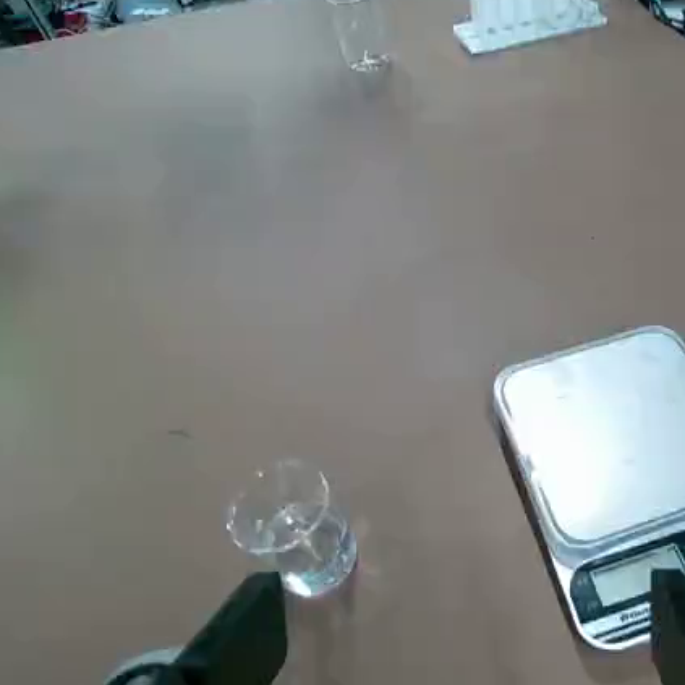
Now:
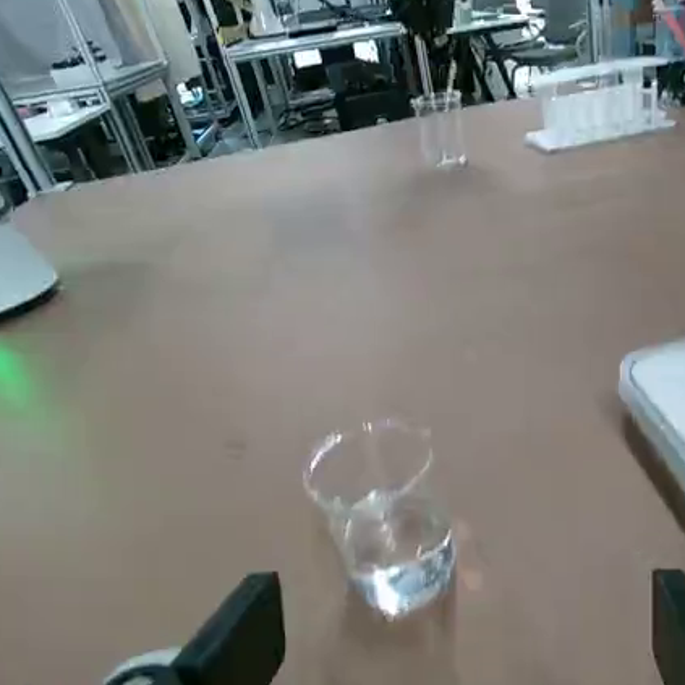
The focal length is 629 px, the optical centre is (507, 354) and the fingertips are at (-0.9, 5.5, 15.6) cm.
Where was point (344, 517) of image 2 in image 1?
[266, 532]
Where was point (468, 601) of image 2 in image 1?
[365, 589]
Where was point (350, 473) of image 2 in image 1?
[266, 498]
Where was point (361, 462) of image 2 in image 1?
[274, 489]
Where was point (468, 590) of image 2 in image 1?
[366, 578]
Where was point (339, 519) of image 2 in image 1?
[261, 538]
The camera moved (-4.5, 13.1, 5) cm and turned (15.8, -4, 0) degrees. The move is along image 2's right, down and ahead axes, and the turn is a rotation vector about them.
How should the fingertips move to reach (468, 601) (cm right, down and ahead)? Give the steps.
Match in image 1: (365, 589)
Lens distortion: small
Without the rotation = (365, 589) rotated by (-15.8, 4, 0) degrees = (392, 810)
Disparity in y = 810 - 601 = 209 px
Pixels from centre = 810 - 354 = 456 px
Depth = (focal length × move down - pixels from centre × move ahead) / disparity = (629 × 13.1 - 456 × 5) / 209 = (8239.9 - 2280) / 209 = 5959.9 / 209 = 28.5 cm
Right of the camera = (x - centre x) × depth / focal length = (468 - 507) × 28.5 / 629 = -1.8 cm
Down from the camera = (y - centre y) × depth / focal length = (601 - 354) × 28.5 / 629 = 11.2 cm
From the fingertips = (right, down, depth) - fingertips = (-1.8, 11.2, 28.5) - (-0.9, 5.5, 15.6) = (-0.9, 5.7, 12.9) cm
Between the fingers? no
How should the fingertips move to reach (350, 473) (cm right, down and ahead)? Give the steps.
Match in image 1: (266, 498)
Lens distortion: small
Without the rotation = (266, 498) rotated by (-15.8, 4, 0) degrees = (292, 692)
Disparity in y = 692 - 473 = 219 px
Pixels from centre = 692 - 354 = 338 px
Depth = (focal length × move down - pixels from centre × move ahead) / disparity = (629 × 13.1 - 338 × 5) / 219 = (8239.9 - 1690) / 219 = 6549.9 / 219 = 29.9 cm
Right of the camera = (x - centre x) × depth / focal length = (350 - 507) × 29.9 / 629 = -7.5 cm
Down from the camera = (y - centre y) × depth / focal length = (473 - 354) × 29.9 / 629 = 5.7 cm
From the fingertips = (right, down, depth) - fingertips = (-7.5, 5.7, 29.9) - (-0.9, 5.5, 15.6) = (-6.6, 0.2, 14.3) cm
Between the fingers? no
